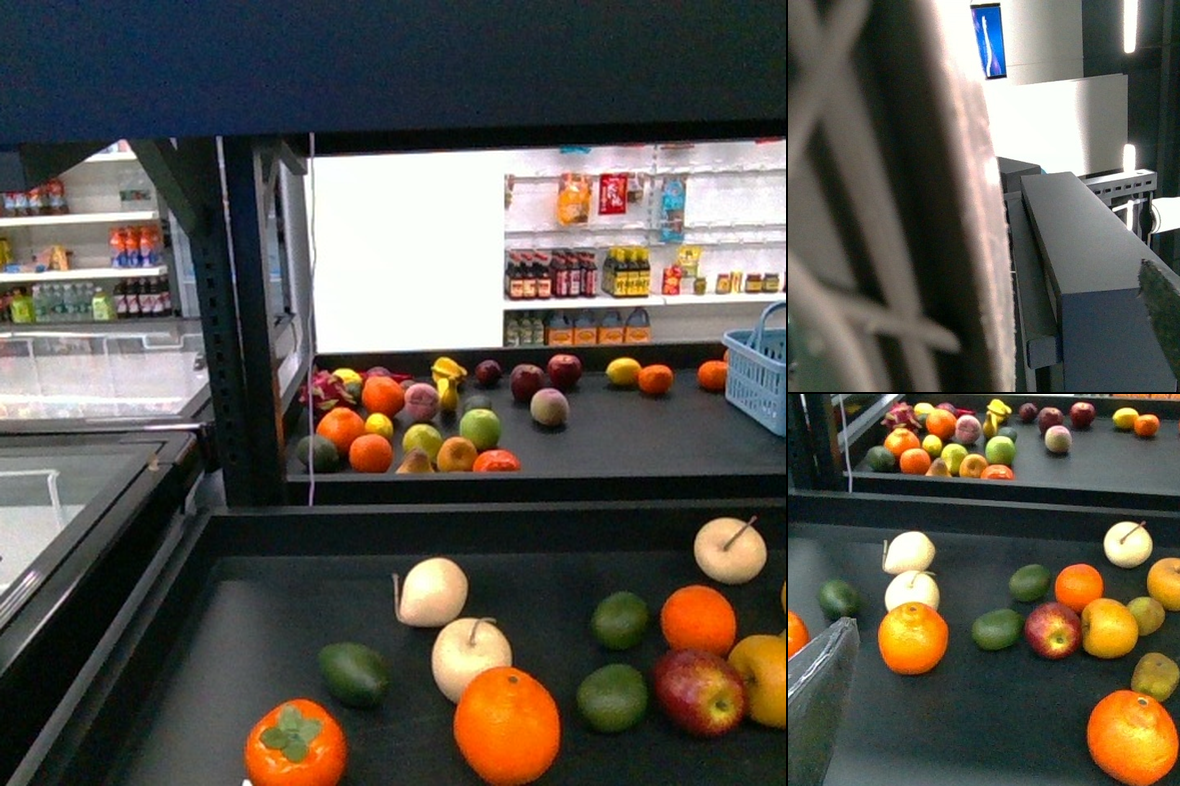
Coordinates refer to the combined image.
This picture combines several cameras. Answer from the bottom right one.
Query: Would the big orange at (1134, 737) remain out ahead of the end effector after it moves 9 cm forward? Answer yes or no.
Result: Yes.
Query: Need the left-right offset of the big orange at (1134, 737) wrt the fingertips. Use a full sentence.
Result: The arm's lateral step to align the jaws with the big orange at (1134, 737) is 5.1 in to the right.
